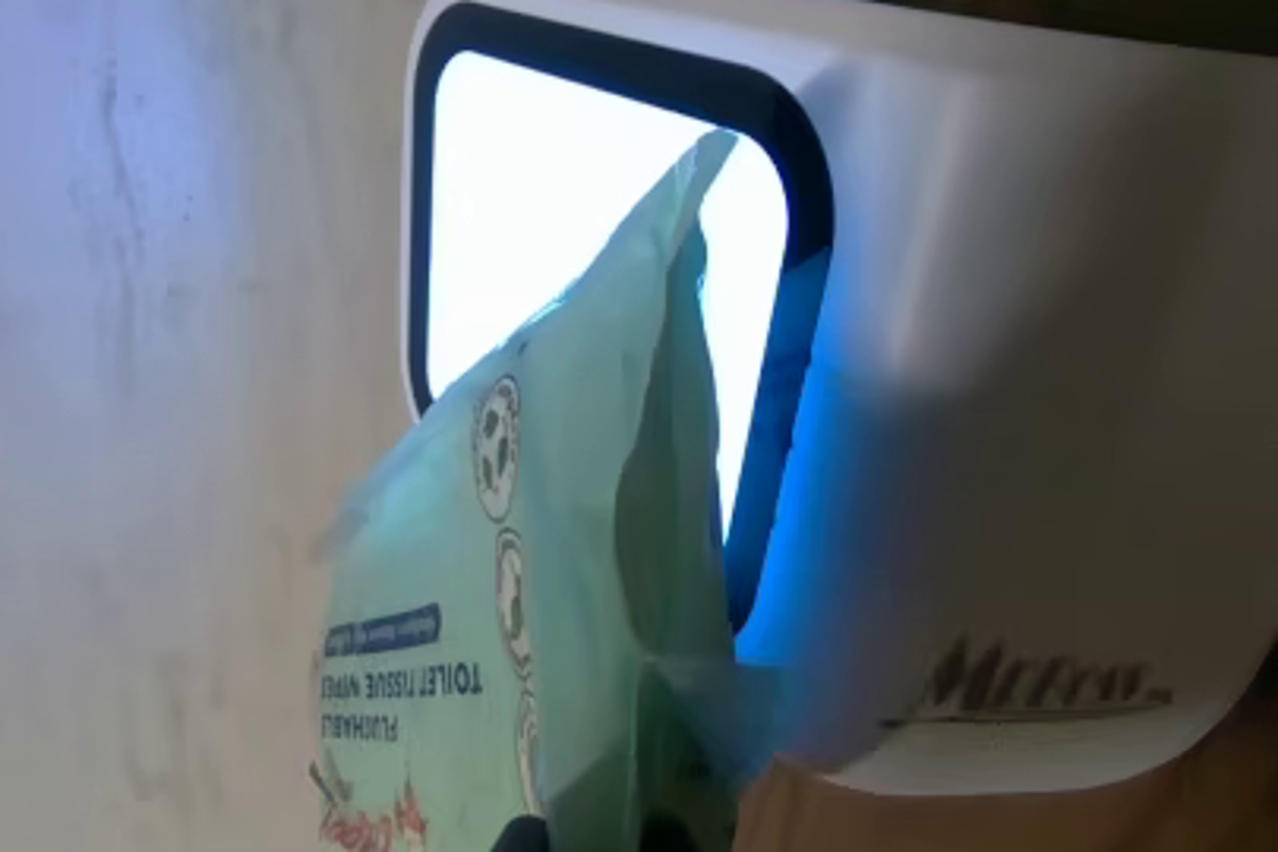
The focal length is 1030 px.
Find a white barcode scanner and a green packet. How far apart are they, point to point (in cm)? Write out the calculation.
White barcode scanner: at (1093, 260), depth ≈ 9.0 cm
Green packet: at (525, 538), depth ≈ 9.6 cm
Gap in the image plane ≈ 5.6 cm
Depth gap = 9.6 - 9.0 = 0.6 cm
Distance = √(gap in the image plane² + depth gap²) = √(5.6² + 0.6²) = 5.6 cm
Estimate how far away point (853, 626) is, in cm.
11.3
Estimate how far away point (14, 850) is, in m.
0.28
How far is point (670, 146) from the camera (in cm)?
11.1
